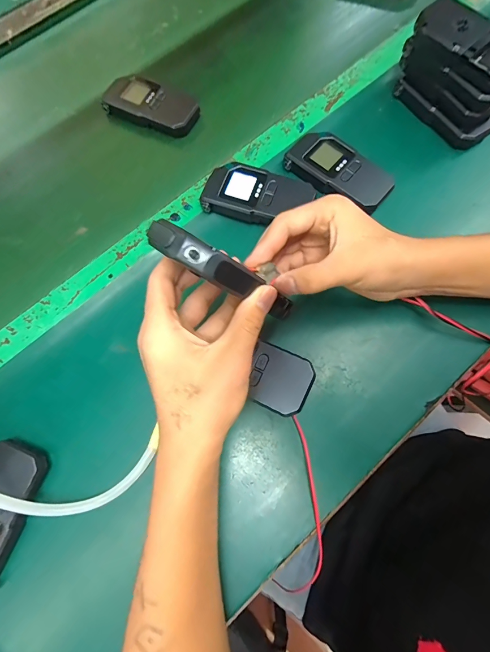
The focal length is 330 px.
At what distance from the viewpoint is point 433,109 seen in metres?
0.379

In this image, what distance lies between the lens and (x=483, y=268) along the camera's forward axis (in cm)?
26.9

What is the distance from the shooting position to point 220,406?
21.1cm

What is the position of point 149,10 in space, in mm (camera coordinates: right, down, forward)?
(-136, -449, 465)

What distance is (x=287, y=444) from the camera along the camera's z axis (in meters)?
0.308

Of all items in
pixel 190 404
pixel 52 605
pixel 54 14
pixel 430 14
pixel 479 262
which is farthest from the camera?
pixel 54 14

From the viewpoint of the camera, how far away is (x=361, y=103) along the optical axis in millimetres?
408

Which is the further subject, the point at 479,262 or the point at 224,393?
the point at 479,262

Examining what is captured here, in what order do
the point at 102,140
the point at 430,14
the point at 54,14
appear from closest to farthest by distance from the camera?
1. the point at 430,14
2. the point at 102,140
3. the point at 54,14

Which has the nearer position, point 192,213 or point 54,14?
point 192,213

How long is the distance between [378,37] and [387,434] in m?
0.535

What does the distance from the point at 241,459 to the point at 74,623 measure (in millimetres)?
218

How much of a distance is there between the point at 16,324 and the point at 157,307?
0.724 feet

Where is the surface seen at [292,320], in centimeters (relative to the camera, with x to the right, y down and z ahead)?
(4.8, -0.5, 32.9)

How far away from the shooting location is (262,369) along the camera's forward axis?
0.295 metres

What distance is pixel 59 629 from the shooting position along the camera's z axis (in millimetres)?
295

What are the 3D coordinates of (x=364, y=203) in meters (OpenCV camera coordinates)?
(0.128, -0.132, 0.351)

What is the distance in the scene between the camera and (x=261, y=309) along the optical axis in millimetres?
224

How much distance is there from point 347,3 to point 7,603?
0.804m

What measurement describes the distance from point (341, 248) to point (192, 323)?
0.129 metres

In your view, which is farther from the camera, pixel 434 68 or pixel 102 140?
pixel 102 140

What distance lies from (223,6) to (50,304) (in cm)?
49.2

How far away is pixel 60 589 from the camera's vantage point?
30.4cm
